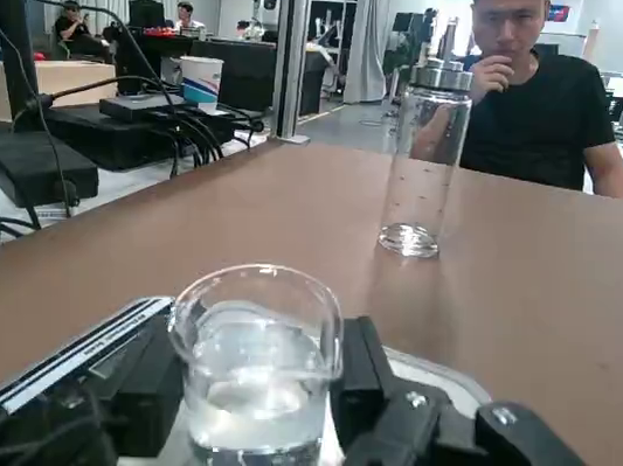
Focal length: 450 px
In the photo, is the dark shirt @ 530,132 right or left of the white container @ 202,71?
Right.
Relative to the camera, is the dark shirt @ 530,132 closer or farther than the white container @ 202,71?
Farther.
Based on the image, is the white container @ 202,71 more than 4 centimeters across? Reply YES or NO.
YES.
